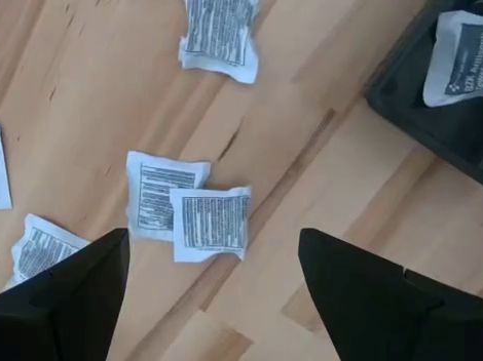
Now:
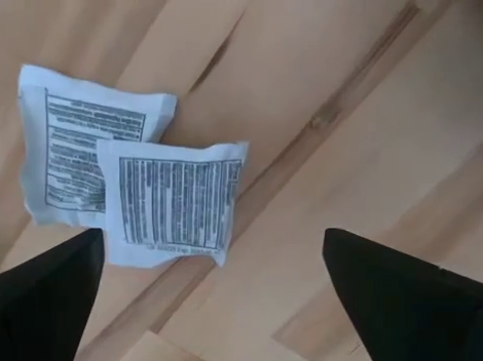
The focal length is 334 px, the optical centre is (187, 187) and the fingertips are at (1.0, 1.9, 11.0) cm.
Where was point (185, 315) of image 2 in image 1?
[222, 296]
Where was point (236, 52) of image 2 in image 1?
[242, 137]
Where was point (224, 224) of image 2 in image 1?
[242, 232]
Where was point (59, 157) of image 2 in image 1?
[147, 199]
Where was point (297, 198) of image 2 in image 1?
[284, 215]
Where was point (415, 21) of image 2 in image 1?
[335, 117]
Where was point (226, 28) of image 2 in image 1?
[236, 125]
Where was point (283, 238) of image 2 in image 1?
[279, 240]
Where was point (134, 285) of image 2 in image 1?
[190, 275]
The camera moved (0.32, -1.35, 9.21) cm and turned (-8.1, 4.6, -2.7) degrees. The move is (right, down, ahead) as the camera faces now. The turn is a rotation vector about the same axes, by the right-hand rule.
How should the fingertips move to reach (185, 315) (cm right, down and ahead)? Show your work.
In image 1: (222, 296)
Lens distortion: small
With the camera's turn undone = (222, 296) rotated by (8.1, -4.6, 2.7) degrees = (190, 246)
Shift in y = 246 - 315 = -69 px
Pixels from centre = 246 - 187 = 59 px
Depth = (focal length × move down - pixels from centre × move ahead) / shift = (334 × (-1.35) - 59 × 9.21) / (-69) = (-450.9 - 543.39) / (-69) = -994.29 / (-69) = 14.4 cm
Right of the camera = (x - centre x) × depth / focal length = (185 - 187) × 14.4 / 334 = -0.1 cm
Down from the camera = (y - centre y) × depth / focal length = (315 - 187) × 14.4 / 334 = 5.5 cm
From the fingertips = (right, down, depth) - fingertips = (-0.1, 5.5, 14.4) - (1.0, 1.9, 11.0) = (-1.1, 3.6, 3.4) cm
Between the fingers? no
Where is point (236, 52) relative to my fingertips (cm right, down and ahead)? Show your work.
In image 1: (242, 137)
Lens distortion: small
With the camera's turn undone = (242, 137) rotated by (8.1, -4.6, 2.7) degrees = (219, 90)
Shift in y = 90 - 52 = 38 px
Pixels from centre = 90 - 187 = -97 px
Depth = (focal length × move down - pixels from centre × move ahead) / shift = (334 × (-1.35) - (-97) × 9.21) / 38 = (-450.9 - (-893.37)) / 38 = 442.47 / 38 = 11.6 cm
Right of the camera = (x - centre x) × depth / focal length = (236 - 187) × 11.6 / 334 = 1.7 cm
Down from the camera = (y - centre y) × depth / focal length = (52 - 187) × 11.6 / 334 = -4.7 cm
From the fingertips = (right, down, depth) - fingertips = (1.7, -4.7, 11.6) - (1.0, 1.9, 11.0) = (0.7, -6.6, 0.6) cm
Between the fingers? no
